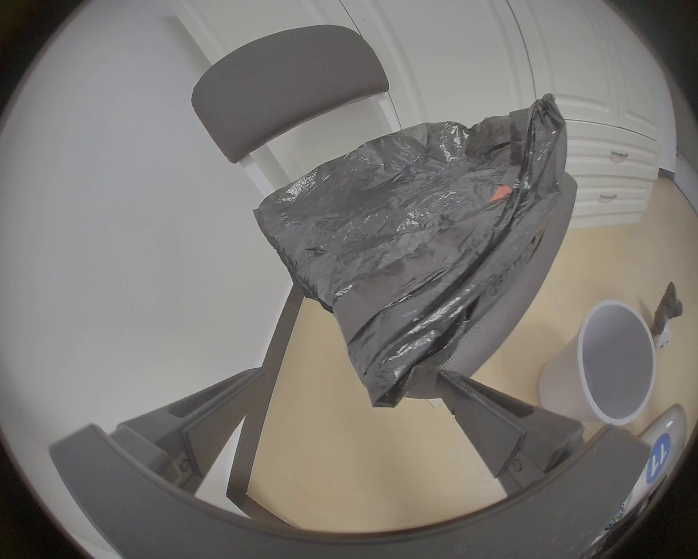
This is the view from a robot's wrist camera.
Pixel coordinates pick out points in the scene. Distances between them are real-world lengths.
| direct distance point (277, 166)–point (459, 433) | 94.7 cm. |
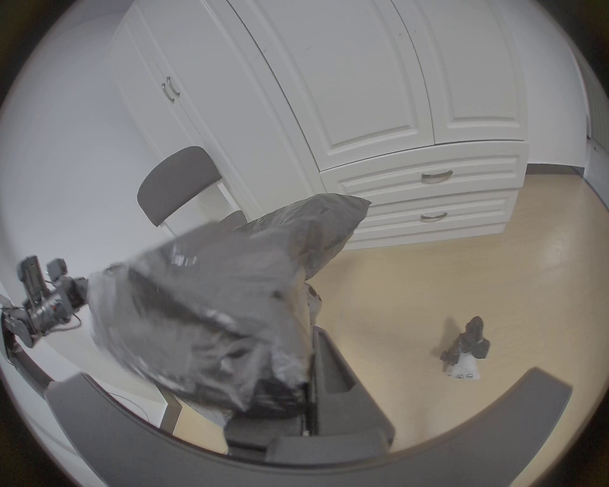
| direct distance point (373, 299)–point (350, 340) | 18.7 cm. |
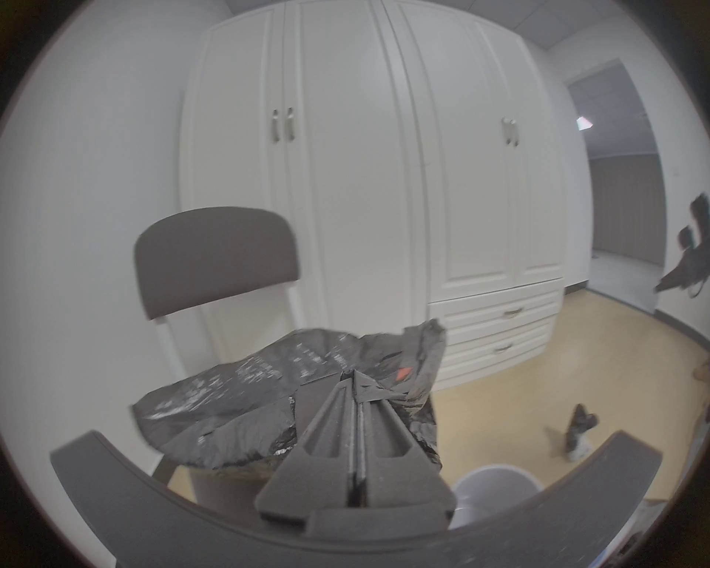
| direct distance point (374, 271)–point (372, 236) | 10.8 cm. |
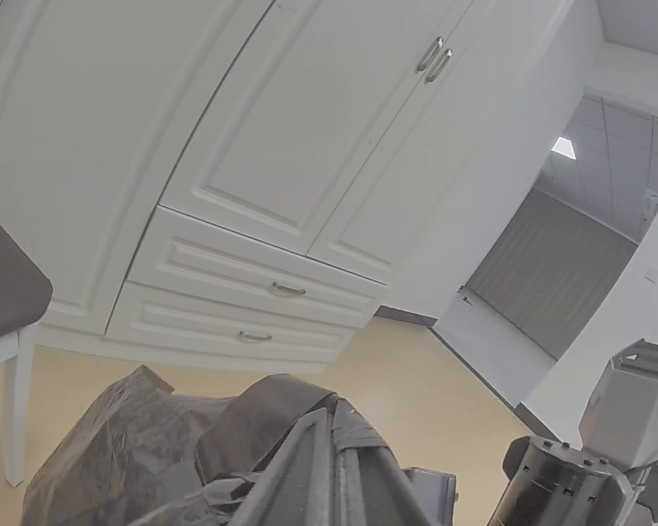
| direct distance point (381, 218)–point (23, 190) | 84.6 cm. |
